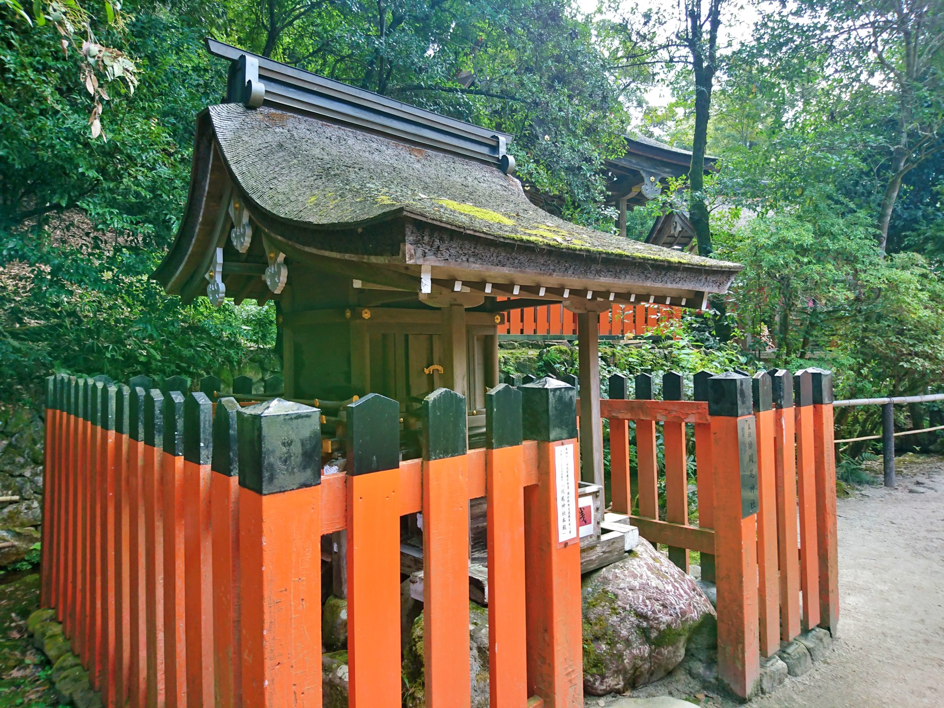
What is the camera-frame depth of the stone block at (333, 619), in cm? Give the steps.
Edge pixels: (333, 595), (333, 651)
Real size across the view ~ 32.7 cm
Size in the image = 651 - 595 = 56 px
Focal length ~ 530 px
Depth = focal length * real size / size in the image = 530 * 32.7 / 56 = 309.5 cm
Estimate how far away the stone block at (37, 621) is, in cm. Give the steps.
Edge pixels: (26, 627), (54, 609)
Real size across the view ~ 22.2 cm
Size in the image = sqrt((54 - 26)**2 + (627 - 609)**2) = 33 px
Depth = focal length * real size / size in the image = 530 * 22.2 / 33 = 356.5 cm
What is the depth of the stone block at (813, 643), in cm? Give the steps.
Edge pixels: (801, 632), (821, 659)
Real size across the view ~ 19.0 cm
Size in the image = sqrt((821 - 801)**2 + (659 - 632)**2) = 34 px
Depth = focal length * real size / size in the image = 530 * 19.0 / 34 = 296.2 cm
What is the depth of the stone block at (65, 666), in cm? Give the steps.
Edge pixels: (51, 677), (79, 658)
Real size across the view ~ 19.0 cm
Size in the image = sqrt((79 - 51)**2 + (677 - 658)**2) = 34 px
Depth = focal length * real size / size in the image = 530 * 19.0 / 34 = 296.2 cm
